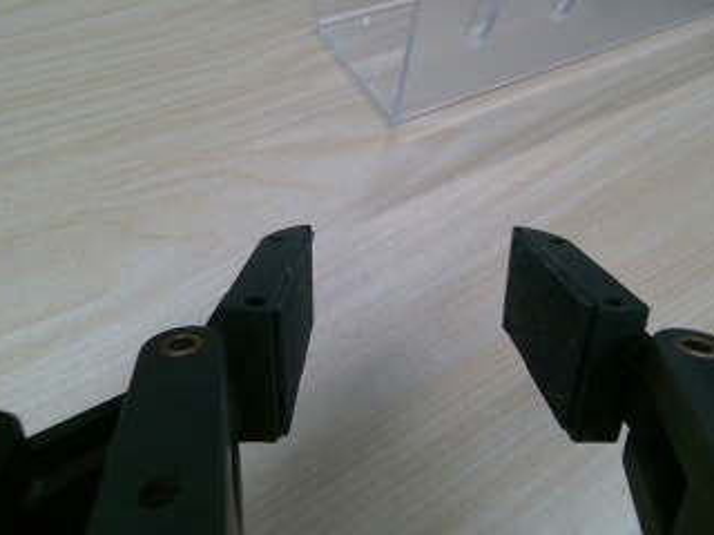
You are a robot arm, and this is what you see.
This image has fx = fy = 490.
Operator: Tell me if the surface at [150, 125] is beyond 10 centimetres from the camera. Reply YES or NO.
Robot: YES
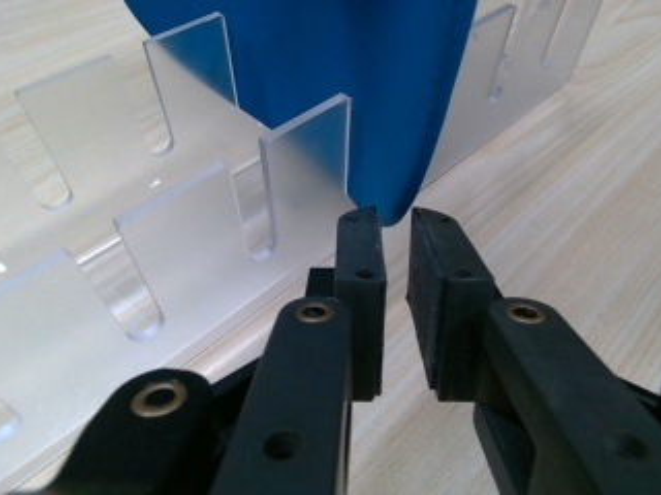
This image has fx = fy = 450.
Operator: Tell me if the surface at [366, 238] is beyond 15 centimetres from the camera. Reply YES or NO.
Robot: NO
